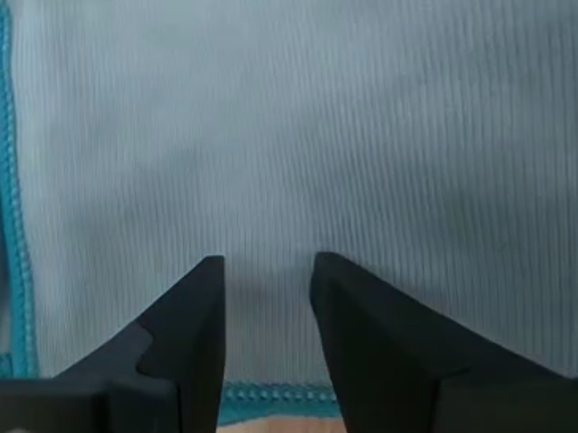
Query: is it lined up with the cloth at [345, 86] within 0.98 inches or not
Result: No.
